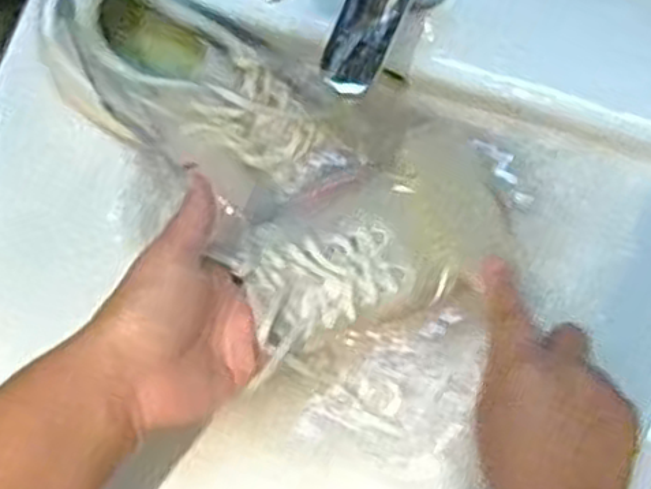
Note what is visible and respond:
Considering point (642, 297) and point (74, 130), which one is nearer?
point (642, 297)

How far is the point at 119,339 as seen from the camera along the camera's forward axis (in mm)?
449

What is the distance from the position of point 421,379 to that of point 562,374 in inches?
4.41

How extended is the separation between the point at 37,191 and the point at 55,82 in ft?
0.22

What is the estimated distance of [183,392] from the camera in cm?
47.2

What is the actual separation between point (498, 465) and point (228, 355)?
0.500ft

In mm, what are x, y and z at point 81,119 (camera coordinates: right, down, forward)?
(-152, -78, 627)

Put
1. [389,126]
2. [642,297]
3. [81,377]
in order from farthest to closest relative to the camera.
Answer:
1. [389,126]
2. [642,297]
3. [81,377]

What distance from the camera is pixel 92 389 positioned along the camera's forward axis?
43.8 cm

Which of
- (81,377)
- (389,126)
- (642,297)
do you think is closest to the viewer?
(81,377)

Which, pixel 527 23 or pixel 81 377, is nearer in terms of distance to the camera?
pixel 81 377

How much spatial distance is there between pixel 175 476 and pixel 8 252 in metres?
0.18

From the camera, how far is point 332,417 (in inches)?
22.47

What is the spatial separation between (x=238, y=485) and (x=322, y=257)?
14.2 cm

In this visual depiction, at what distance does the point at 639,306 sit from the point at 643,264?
2.6cm

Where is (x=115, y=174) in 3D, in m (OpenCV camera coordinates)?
(-0.133, -0.044, 0.632)

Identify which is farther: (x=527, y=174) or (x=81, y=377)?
(x=527, y=174)

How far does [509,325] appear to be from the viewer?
496mm

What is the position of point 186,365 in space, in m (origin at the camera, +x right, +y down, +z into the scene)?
(-0.067, 0.059, 0.471)

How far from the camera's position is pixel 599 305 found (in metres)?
0.56

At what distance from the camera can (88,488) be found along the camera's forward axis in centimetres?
43.1

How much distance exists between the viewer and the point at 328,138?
61.1cm

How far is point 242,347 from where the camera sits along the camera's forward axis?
20.12 inches
